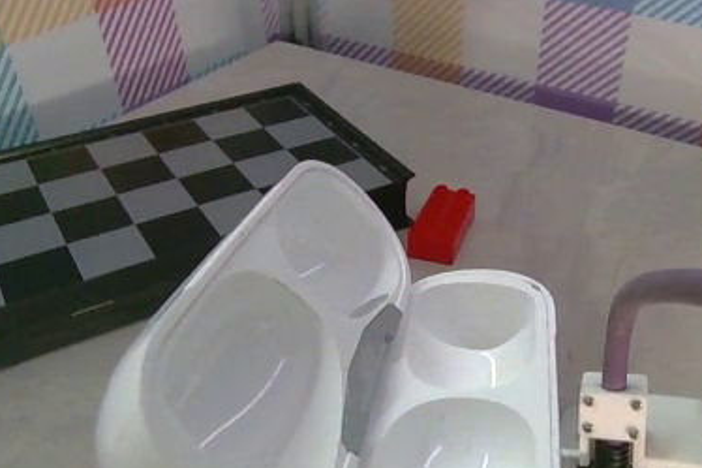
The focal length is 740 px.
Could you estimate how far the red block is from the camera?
around 19.5 inches
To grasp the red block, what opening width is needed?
around 1.3 inches
